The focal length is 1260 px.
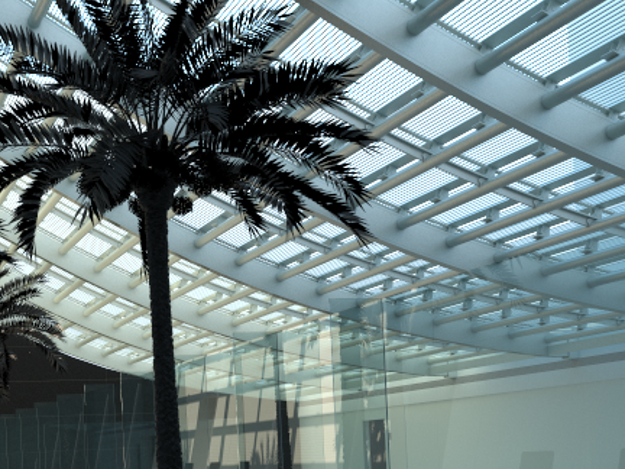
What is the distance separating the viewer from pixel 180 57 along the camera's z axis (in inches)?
576

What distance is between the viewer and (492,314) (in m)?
9.58

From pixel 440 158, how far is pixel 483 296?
343 inches

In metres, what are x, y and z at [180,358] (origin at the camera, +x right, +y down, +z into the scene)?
(-1.74, 1.61, 16.53)

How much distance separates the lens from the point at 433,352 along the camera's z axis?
10.5 meters

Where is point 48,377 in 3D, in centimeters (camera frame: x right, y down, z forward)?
(-919, 492, 4362)

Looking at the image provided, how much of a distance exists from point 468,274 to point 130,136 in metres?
4.67

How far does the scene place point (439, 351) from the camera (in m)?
10.4

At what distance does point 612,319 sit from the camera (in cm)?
814

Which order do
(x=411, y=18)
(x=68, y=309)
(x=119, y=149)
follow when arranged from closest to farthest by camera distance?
(x=119, y=149)
(x=411, y=18)
(x=68, y=309)

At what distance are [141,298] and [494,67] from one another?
60.7 ft

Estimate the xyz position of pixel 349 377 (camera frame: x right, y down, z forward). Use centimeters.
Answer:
(33, 126, 1121)

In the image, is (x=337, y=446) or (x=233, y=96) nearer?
(x=337, y=446)

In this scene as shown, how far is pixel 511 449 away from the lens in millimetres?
9228

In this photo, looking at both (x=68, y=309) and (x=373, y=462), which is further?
(x=68, y=309)

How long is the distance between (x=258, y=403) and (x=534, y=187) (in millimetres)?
7202

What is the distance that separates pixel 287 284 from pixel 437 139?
362 inches

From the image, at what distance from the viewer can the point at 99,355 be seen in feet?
144

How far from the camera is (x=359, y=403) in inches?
441

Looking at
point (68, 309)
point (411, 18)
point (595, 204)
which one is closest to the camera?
point (411, 18)

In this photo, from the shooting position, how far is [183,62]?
1470 centimetres

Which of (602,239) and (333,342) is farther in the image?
(333,342)

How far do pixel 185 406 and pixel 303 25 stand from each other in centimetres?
499
